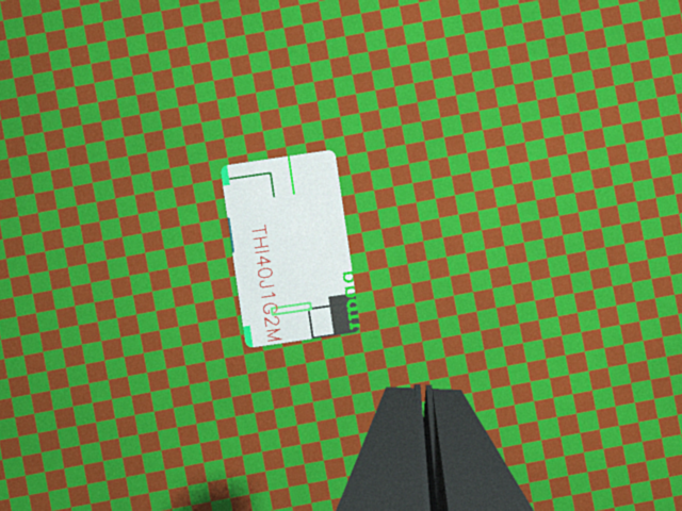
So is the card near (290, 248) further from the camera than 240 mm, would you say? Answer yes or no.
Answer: yes
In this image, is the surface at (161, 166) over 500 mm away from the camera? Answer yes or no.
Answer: no
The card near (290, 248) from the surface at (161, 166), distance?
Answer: approx 72 mm
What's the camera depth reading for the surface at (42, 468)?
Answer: 356 mm from the camera.
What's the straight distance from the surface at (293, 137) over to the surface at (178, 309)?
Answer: The distance is about 97 mm.
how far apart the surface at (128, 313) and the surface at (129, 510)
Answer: Around 92 mm.
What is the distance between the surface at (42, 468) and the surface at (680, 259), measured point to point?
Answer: My estimate is 314 mm.
